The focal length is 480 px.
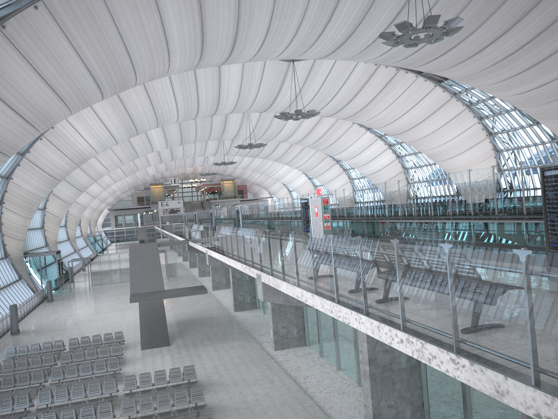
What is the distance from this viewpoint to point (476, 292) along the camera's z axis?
427cm

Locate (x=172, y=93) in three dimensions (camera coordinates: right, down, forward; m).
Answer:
(-9.22, -10.07, 41.83)

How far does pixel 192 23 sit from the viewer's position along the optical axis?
25352 millimetres

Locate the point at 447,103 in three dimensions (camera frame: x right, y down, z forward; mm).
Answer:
(16904, -10603, 48593)

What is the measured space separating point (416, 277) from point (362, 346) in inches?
338

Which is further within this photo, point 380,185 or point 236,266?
point 380,185

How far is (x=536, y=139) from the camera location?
4662 cm

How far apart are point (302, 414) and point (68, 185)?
168 feet

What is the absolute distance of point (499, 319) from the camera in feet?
13.2

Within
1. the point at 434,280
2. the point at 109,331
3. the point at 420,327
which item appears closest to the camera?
the point at 434,280

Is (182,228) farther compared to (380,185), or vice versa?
(182,228)

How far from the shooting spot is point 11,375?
1891 centimetres

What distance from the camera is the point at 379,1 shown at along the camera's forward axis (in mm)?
27604

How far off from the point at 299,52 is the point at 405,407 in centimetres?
2534

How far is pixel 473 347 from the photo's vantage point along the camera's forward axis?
14.3 ft

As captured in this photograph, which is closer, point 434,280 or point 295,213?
point 434,280

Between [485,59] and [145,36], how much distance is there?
23146mm

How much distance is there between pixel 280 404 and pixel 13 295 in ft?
100

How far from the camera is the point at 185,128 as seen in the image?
6091cm

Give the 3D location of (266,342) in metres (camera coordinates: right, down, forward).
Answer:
(-0.64, 6.63, 24.16)

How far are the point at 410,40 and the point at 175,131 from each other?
41933mm

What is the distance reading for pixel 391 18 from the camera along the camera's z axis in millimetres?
29238

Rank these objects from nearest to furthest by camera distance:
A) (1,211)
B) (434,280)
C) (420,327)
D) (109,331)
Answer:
(434,280) → (420,327) → (109,331) → (1,211)
